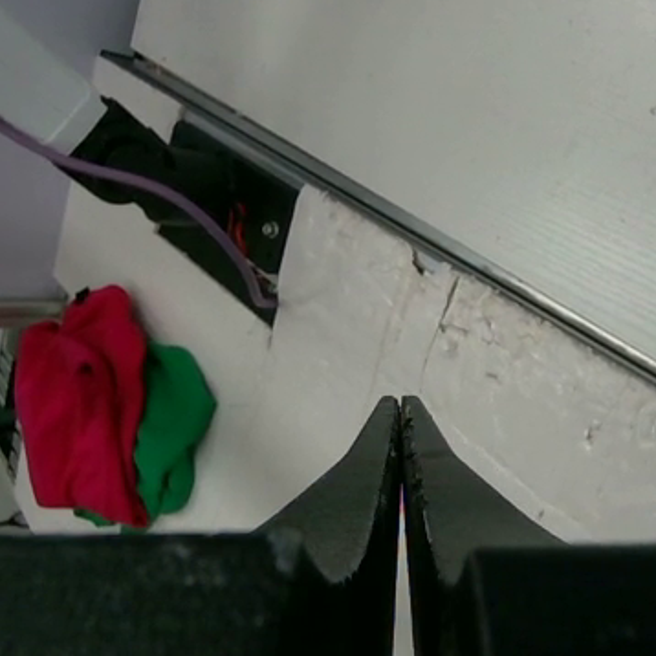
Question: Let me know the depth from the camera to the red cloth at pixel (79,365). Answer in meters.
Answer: It's about 0.651 m away.

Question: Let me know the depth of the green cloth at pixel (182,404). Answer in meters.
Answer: It's about 0.651 m away.

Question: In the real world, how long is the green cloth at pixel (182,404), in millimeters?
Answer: Estimated 152 mm.

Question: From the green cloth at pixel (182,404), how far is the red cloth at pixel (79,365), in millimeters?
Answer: My estimate is 100 mm.

